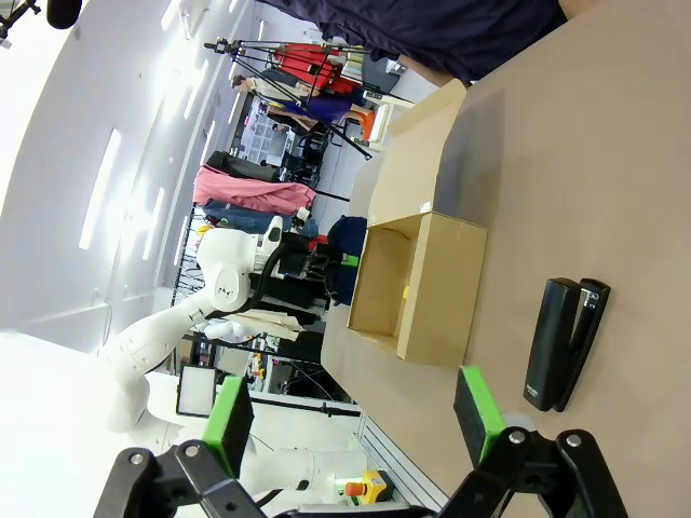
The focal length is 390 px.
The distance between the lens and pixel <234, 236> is 81.1 centimeters.
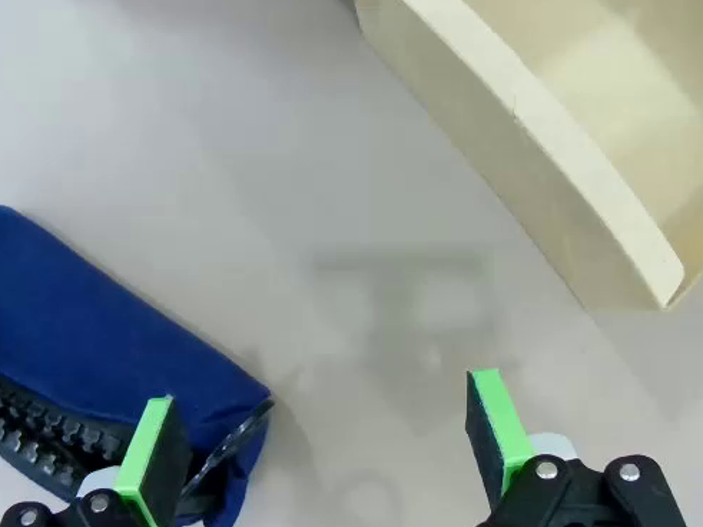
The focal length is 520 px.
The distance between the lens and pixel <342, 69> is 26.0 centimeters.
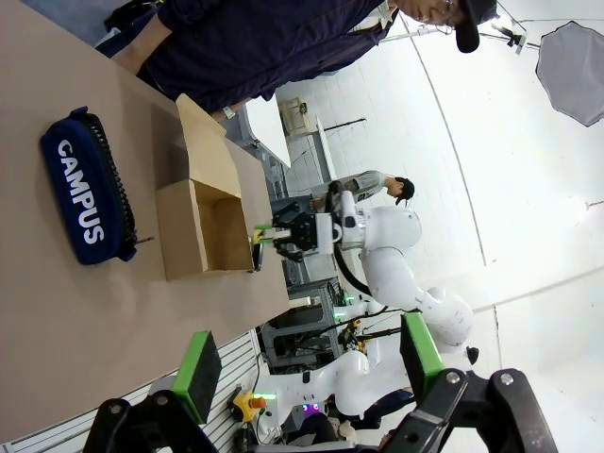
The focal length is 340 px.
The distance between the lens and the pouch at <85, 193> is 38.7 centimeters.
